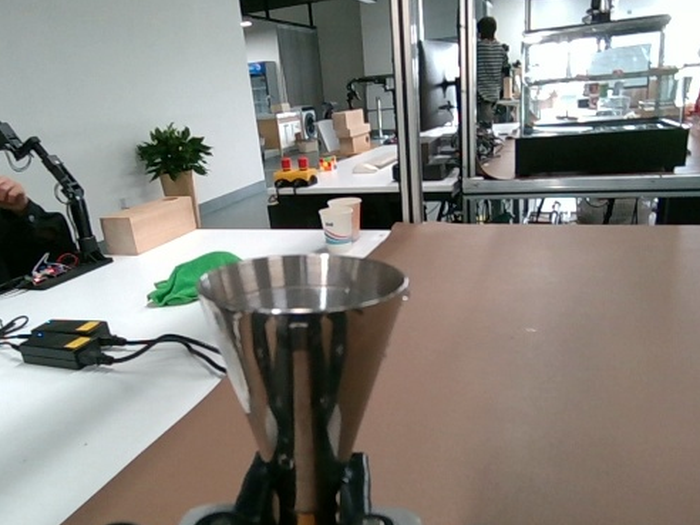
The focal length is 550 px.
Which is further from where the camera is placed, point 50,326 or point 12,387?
point 50,326

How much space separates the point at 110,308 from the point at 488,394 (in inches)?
26.94

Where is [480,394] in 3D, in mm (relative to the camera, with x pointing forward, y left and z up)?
(568, -135, -138)

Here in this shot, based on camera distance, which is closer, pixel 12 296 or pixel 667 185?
pixel 12 296

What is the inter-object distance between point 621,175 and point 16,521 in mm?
1703

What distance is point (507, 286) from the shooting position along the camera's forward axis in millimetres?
858

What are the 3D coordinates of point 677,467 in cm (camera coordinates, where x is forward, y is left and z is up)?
(43.7, -26.6, -16.6)

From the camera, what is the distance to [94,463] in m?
0.522

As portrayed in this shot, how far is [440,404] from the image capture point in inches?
21.92

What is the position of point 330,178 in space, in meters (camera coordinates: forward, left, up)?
(2.177, 0.076, 0.325)

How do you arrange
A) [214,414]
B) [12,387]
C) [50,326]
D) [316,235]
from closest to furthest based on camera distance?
[214,414]
[12,387]
[50,326]
[316,235]

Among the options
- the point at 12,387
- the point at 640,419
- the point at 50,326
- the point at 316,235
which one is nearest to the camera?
the point at 640,419

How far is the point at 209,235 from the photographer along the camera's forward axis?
4.622 feet

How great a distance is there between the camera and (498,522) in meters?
0.397

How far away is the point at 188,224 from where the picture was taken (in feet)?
4.835

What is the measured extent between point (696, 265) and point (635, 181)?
0.822 m

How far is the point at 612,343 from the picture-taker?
65.1cm

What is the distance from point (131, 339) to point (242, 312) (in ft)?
2.550

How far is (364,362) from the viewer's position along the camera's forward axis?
11.1 centimetres

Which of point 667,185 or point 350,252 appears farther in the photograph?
point 667,185

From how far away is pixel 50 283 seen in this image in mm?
1114

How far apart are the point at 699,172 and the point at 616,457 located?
1.439 metres

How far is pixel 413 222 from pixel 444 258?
0.285m
